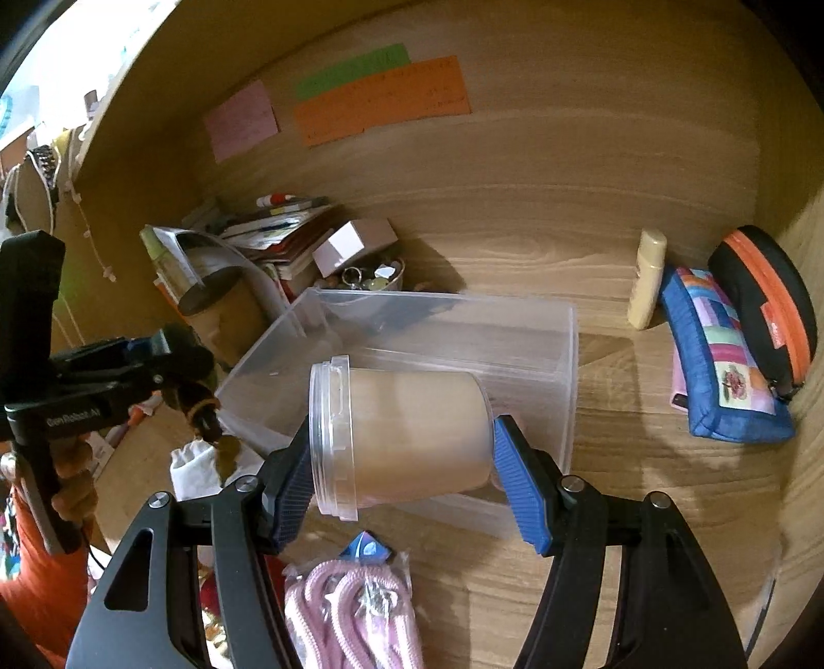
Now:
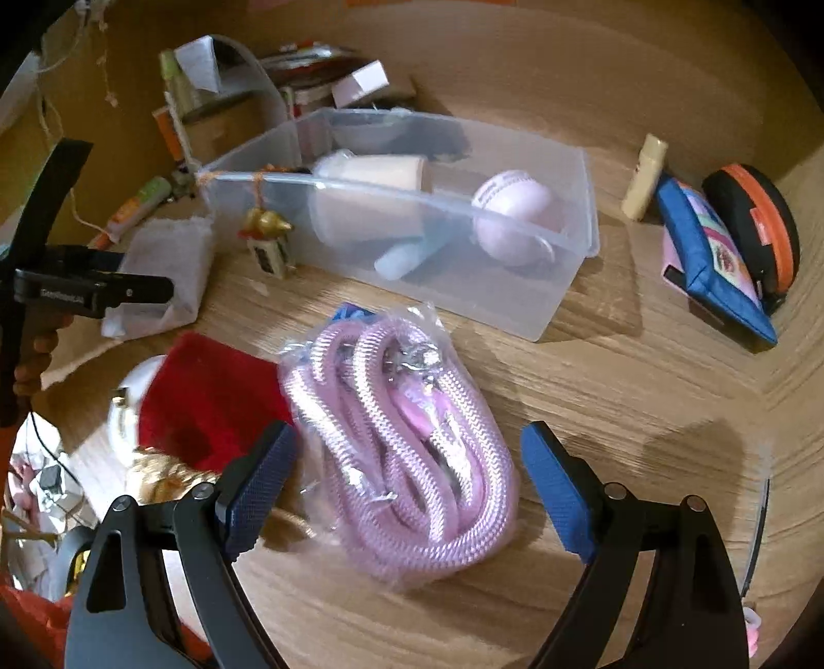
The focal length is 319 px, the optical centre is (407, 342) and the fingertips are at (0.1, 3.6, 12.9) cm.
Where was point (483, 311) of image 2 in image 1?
[480, 520]
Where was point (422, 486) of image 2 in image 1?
out of view
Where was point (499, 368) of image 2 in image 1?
[490, 571]
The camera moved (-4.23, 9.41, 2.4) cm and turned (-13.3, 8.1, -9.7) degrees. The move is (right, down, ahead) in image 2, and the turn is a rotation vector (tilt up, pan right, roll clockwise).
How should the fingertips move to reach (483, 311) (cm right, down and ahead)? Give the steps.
Match in image 1: (480, 520)
Lens distortion: too large to triangulate
Estimated depth ≈ 17.4 cm
Right of the camera ≈ 4.3 cm
Down from the camera ≈ -1.7 cm
From the fingertips = (right, down, depth) − fingertips = (4.3, -1.7, 17.4) − (0.1, 3.6, 12.9) = (4.2, -5.3, 4.5) cm
Is that point where the fingertips would close? no
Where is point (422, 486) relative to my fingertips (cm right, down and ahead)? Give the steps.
Match in image 1: out of view, so can't triangulate
Estimated depth ≈ 10.9 cm
Right of the camera ≈ 0.6 cm
Down from the camera ≈ 5.3 cm
From the fingertips = (right, down, depth) − fingertips = (0.6, 5.3, 10.9) − (0.1, 3.6, 12.9) = (0.5, 1.7, -2.0) cm
Is that point where the fingertips would close? maybe
